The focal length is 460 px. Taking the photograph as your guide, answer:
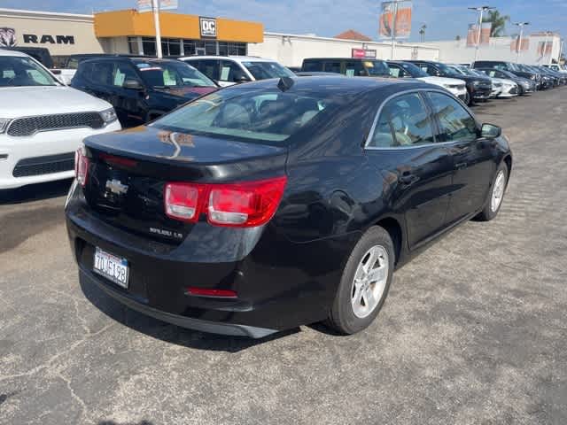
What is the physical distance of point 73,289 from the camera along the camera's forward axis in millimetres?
3621

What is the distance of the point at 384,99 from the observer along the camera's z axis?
3.31 metres

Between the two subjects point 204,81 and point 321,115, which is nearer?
point 321,115

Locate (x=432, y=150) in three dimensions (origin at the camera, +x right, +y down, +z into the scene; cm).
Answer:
(117, -49, 365)

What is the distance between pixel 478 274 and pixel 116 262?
2977 mm

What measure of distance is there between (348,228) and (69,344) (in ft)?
6.23

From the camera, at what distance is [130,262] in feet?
8.36

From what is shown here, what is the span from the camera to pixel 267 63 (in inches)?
463

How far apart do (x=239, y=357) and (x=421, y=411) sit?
1.08m

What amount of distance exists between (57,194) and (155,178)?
14.2 ft

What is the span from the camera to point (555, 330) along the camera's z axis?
3170 millimetres

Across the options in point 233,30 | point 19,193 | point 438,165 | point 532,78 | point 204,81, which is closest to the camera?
point 438,165

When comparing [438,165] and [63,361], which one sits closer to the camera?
[63,361]

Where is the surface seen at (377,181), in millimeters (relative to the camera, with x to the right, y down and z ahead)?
(602, -195, 2959)

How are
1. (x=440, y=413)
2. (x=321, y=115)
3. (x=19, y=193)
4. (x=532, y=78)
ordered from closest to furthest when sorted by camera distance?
(x=440, y=413)
(x=321, y=115)
(x=19, y=193)
(x=532, y=78)

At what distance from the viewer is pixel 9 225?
491 cm

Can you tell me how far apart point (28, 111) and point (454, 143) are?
4.49 metres

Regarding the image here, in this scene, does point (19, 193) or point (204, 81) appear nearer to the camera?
point (19, 193)

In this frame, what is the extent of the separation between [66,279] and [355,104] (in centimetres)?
267

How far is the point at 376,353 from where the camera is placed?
9.49ft

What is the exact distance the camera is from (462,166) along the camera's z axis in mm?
4074

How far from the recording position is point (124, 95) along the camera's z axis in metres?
7.96

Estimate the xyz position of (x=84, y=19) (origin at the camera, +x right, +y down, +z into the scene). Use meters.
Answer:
(-14.89, -14.42, 34.72)
